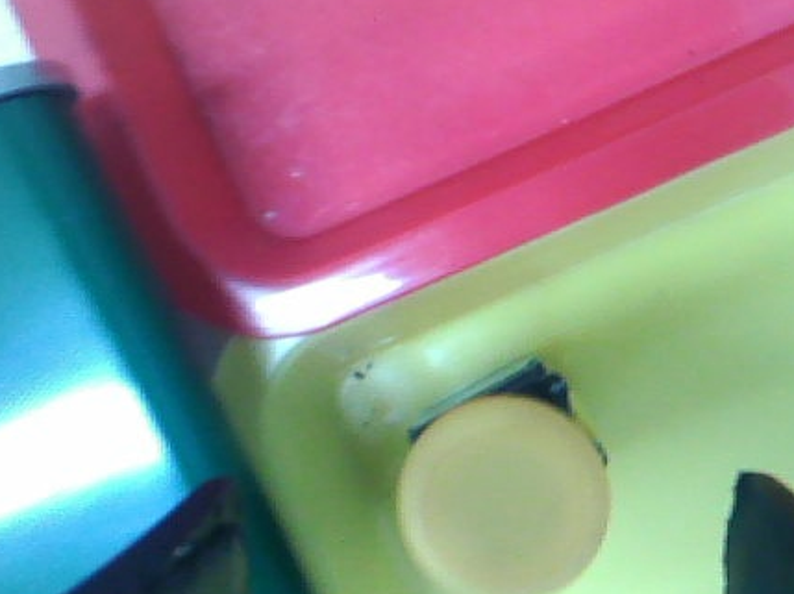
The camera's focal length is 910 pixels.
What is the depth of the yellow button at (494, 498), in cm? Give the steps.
Actual size ≈ 3.9 cm
Edge pixels: (398, 498), (609, 498)
Size in the image = 609 − 398 = 211 px
Depth = focal length × actual size / size in the image = 910 × 3.9 / 211 = 16.8 cm
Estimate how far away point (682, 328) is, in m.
0.241
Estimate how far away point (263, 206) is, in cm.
23.9
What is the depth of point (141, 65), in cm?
22.1
